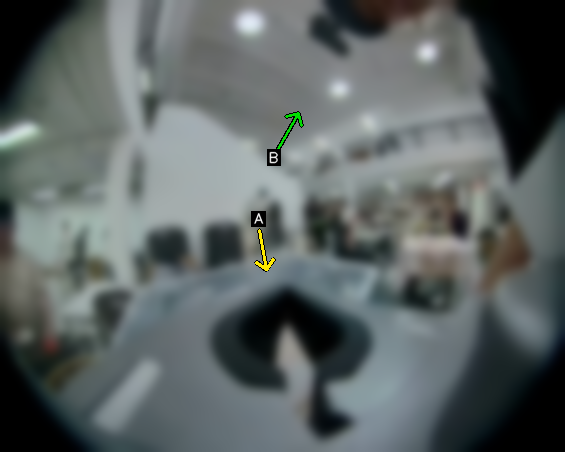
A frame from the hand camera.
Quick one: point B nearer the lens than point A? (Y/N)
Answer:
N
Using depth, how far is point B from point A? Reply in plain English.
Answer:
As the crow flies, point B to point A is 22.9 feet.
